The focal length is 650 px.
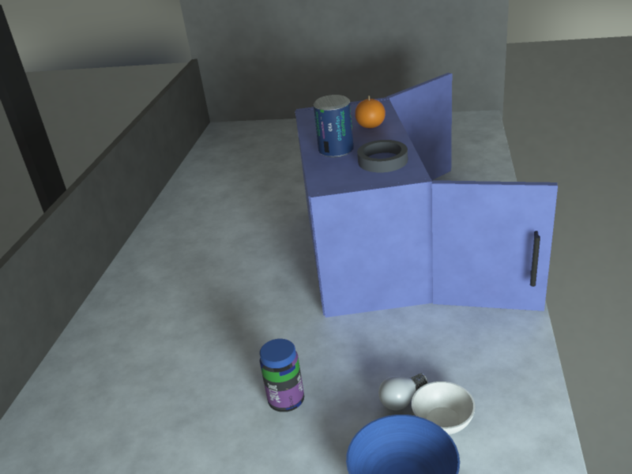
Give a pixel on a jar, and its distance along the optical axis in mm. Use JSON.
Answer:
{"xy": [281, 375], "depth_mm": 1087}

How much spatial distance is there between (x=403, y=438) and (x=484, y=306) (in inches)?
15.42

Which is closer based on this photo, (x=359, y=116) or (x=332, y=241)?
(x=332, y=241)

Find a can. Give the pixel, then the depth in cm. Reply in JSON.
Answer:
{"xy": [333, 126], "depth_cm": 128.9}

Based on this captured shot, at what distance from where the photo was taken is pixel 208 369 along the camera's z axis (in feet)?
4.11

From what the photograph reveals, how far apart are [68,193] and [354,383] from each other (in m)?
0.77

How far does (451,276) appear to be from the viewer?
1297 millimetres

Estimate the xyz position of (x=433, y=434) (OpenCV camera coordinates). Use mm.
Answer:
(185, 310, 1017)

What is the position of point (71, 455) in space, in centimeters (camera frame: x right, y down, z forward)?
(-42.0, 37.5, 110.9)

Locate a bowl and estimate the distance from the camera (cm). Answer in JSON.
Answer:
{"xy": [444, 405], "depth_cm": 110.8}

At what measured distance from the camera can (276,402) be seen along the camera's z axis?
1.12 meters

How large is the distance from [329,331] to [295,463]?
1.058 feet

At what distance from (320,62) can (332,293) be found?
1.10m

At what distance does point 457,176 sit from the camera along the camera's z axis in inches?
71.16

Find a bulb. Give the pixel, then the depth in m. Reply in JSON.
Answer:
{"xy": [400, 390], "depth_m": 1.087}

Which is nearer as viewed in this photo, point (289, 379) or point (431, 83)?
point (289, 379)

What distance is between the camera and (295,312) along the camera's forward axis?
137.4 centimetres

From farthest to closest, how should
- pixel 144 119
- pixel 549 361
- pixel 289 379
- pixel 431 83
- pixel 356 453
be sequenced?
1. pixel 144 119
2. pixel 431 83
3. pixel 549 361
4. pixel 289 379
5. pixel 356 453

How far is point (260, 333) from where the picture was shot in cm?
132.7

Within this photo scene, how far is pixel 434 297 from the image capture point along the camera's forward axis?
133.5cm

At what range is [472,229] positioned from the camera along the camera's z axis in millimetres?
1227
